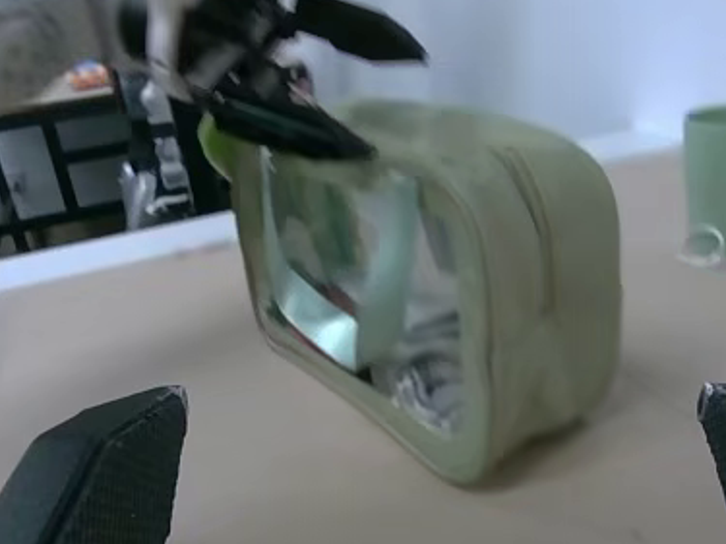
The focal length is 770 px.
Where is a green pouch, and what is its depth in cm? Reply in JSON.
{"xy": [438, 277], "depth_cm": 33.0}
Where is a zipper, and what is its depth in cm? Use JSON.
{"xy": [515, 165], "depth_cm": 31.6}
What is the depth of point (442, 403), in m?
0.361
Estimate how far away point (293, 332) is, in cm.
47.8
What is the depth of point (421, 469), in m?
0.379
